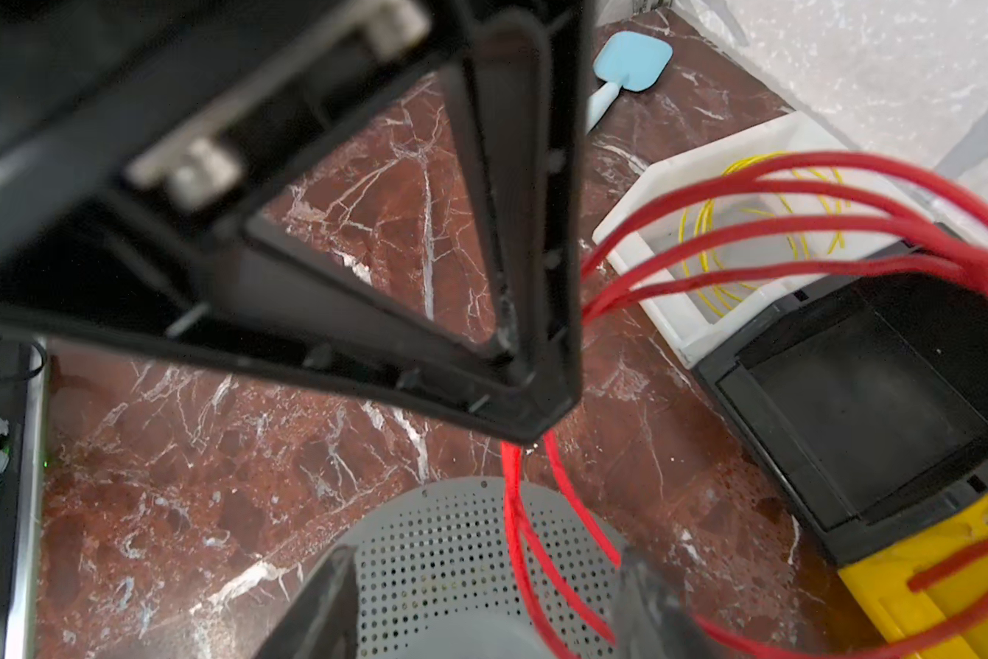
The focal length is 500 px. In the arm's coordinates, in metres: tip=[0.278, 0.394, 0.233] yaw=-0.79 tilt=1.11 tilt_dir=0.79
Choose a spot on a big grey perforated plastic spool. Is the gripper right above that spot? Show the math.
Big grey perforated plastic spool: pixel (440, 601)
Where the gripper would land: (481, 632)
Offset right in the picture ≈ -0.018 m
Offset up in the picture ≈ 0.011 m
Picture right, in the arm's axes = (cos(yaw), sin(yaw)) = (cos(-0.79), sin(-0.79)) = (0.704, -0.710)
Picture up, in the arm's axes = (-sin(yaw), cos(yaw)) = (0.710, 0.704)
Move = offset right × picture right + offset up × picture up = -0.018 × (0.704, -0.710) + 0.011 × (0.710, 0.704) = (-0.005, 0.021) m
New position = tip + move = (0.278, 0.394) + (-0.005, 0.021) = (0.273, 0.415) m
Length of the move = √((-0.005)² + 0.021²) = 0.022 m
Lined up (within 0.02 m)? 0.022 ≥ 0.02, so no
